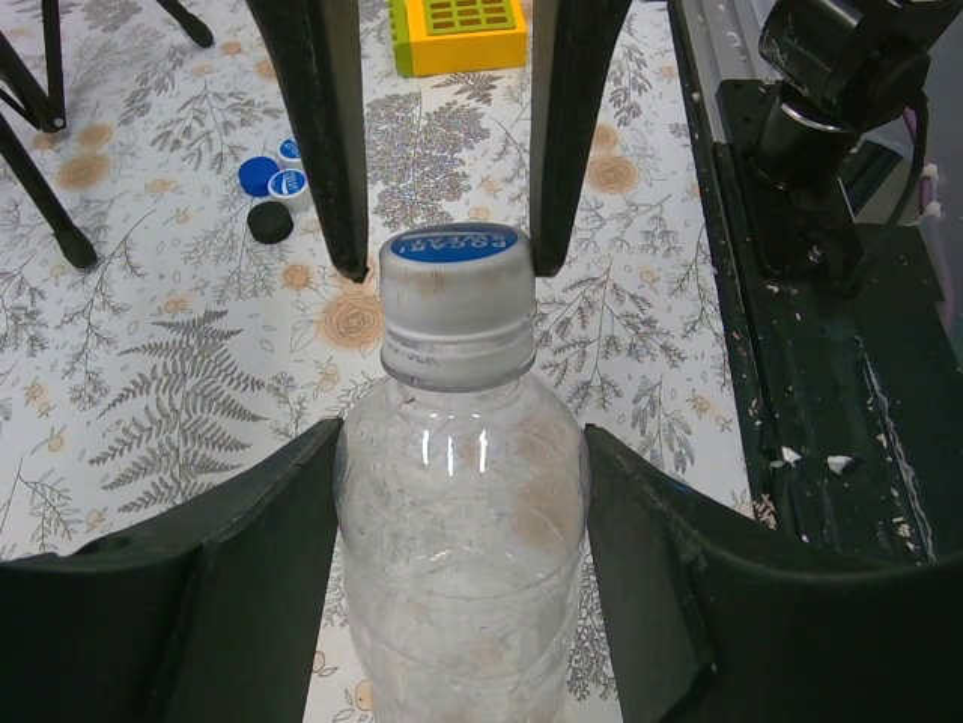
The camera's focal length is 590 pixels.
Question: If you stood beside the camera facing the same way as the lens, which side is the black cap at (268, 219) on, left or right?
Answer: Left

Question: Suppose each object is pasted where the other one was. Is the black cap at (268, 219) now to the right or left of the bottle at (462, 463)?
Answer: Right

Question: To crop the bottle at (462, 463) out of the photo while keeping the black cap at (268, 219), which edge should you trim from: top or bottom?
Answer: Bottom

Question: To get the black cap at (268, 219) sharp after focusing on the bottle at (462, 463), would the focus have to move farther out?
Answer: Yes

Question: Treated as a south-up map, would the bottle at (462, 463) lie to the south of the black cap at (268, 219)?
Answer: No

